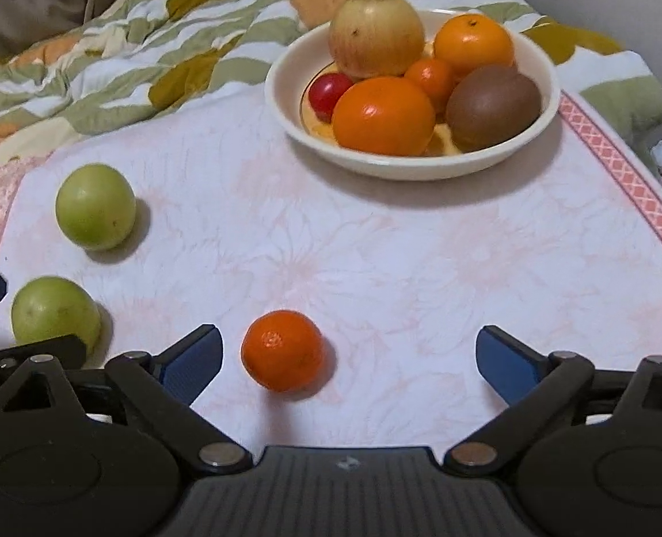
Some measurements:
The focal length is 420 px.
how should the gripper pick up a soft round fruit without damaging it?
gently, with a light squeeze around its sides
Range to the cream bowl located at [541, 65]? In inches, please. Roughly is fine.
10 in
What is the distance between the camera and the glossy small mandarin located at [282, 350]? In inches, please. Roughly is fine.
7 in
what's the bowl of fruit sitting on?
a pale cloth with a faint floral pattern
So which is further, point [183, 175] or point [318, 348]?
point [183, 175]
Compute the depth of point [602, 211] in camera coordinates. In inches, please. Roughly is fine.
8 in
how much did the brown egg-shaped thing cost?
can't tell the price of that from a photo.
